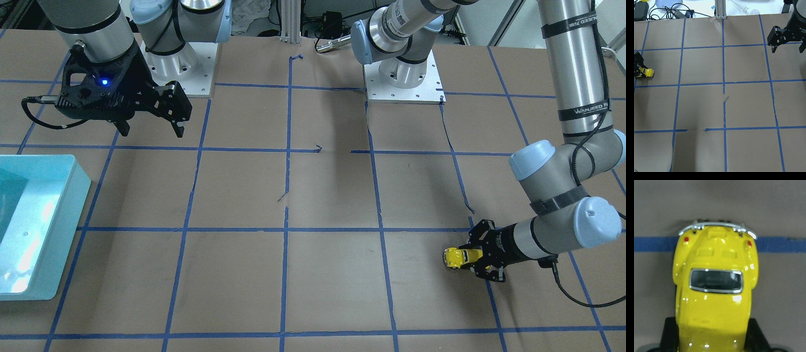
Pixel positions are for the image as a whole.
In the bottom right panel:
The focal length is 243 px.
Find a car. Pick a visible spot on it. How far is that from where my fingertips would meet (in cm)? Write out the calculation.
Where the fingertips would meet: pixel (709, 332), depth ≈ 16.0 cm
Car: pixel (715, 296), depth ≈ 12.8 cm
Forward = object depth − fingertip depth = 12.8 − 16.0 = -3.2 cm
Right of the fingertips ≈ 0.1 cm
Down from the fingertips ≈ -3.0 cm
Total distance = √(forward² + right² + down²) = √((-3.2)² + 0.1² + (-3.0)²) = 4.4 cm
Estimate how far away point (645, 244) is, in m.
0.152
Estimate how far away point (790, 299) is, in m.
0.157
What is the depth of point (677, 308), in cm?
13.6
